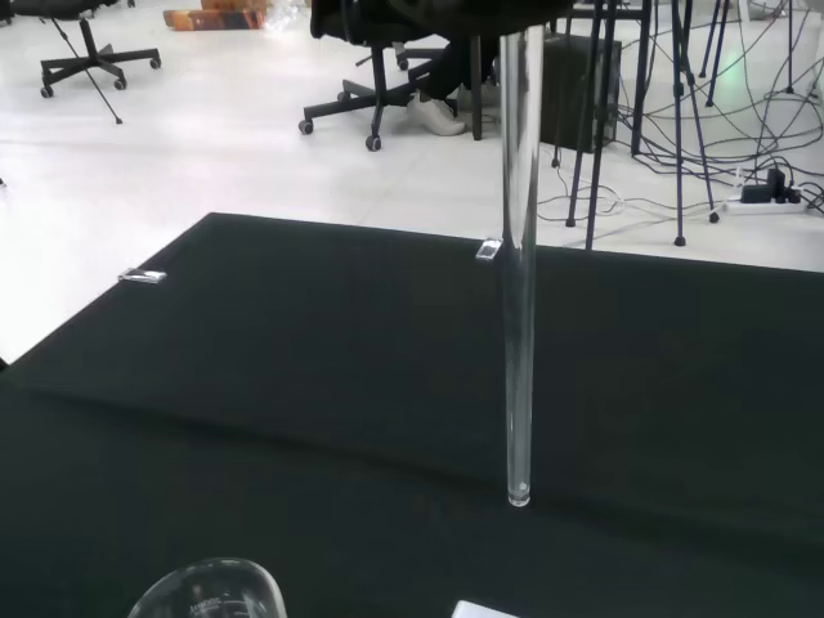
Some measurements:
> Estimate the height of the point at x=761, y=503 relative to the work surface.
It's 0.000 m up.
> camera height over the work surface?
It's 0.379 m up.
